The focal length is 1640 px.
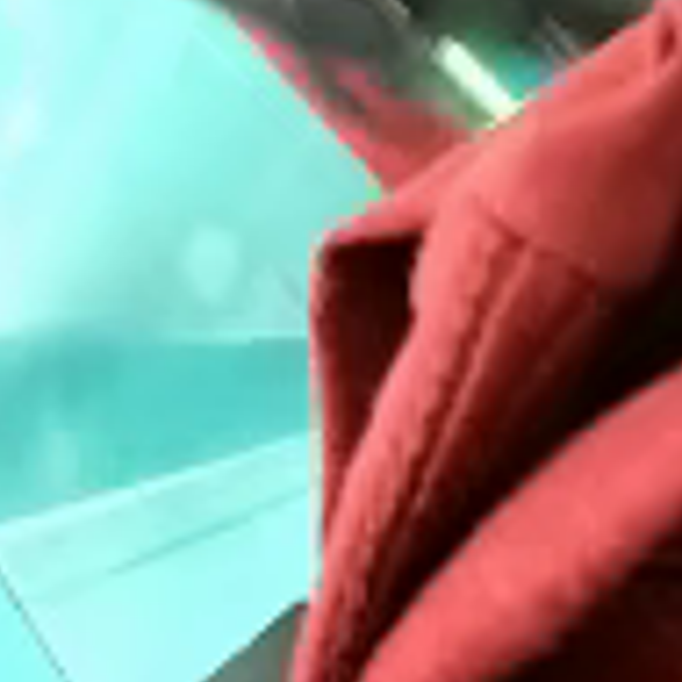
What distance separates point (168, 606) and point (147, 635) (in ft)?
0.053

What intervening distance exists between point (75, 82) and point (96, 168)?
0.034 m

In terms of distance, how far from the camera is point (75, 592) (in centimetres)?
60.4

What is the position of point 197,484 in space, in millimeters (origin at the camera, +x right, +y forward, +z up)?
(-49, 560, -49)

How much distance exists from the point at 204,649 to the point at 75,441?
0.320 ft

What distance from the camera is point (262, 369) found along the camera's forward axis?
0.542m

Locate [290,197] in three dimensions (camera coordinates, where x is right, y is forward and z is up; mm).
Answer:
(-16, 534, 46)

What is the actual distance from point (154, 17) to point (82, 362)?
127mm

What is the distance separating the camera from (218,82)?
0.558 metres

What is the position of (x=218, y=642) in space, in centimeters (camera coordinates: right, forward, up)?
(-4.1, 55.3, -10.2)

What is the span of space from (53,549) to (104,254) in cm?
11.3

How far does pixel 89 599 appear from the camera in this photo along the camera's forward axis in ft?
1.961

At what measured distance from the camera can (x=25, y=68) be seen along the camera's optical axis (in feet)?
2.042

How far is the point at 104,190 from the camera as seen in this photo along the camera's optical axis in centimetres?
59.5

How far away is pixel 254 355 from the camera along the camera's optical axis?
1.783ft

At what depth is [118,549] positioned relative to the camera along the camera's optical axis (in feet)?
1.931

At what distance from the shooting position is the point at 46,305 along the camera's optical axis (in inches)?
24.18

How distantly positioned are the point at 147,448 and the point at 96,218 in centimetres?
8.7
